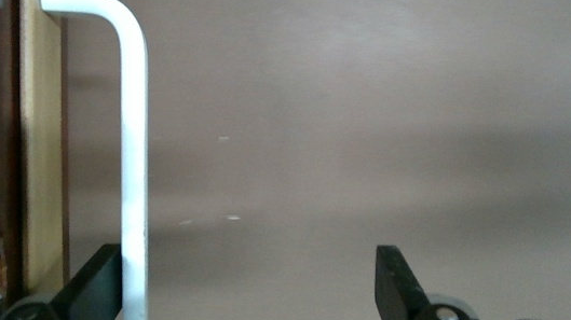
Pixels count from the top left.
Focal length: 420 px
> Q: fingertip offset to the white U-shaped handle @ (67, 1) in gripper frame?
2.2 inches left, 3.9 inches up, 0.9 inches back
